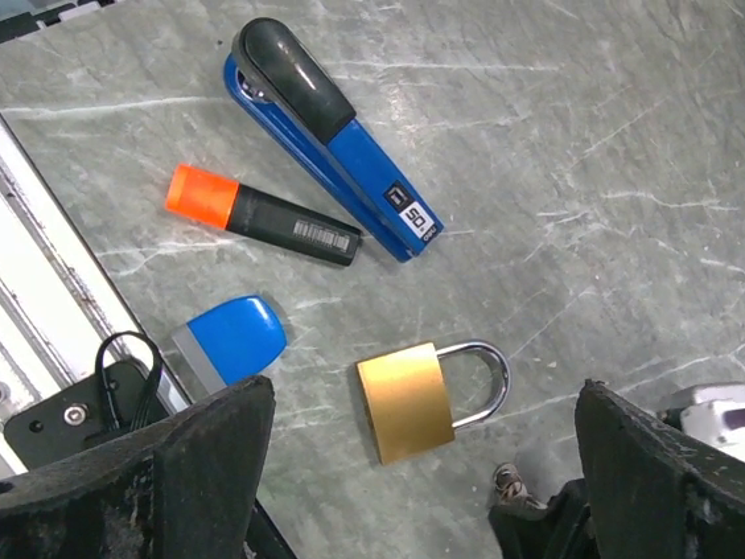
- How wide must the gripper open to fit around the brass padlock @ 414,426? Roughly is fine.
- That'd be about 64 millimetres.
- Where along the depth axis is the brass padlock @ 414,426, counting from the camera? Roughly is fine.
- About 355 millimetres from the camera.
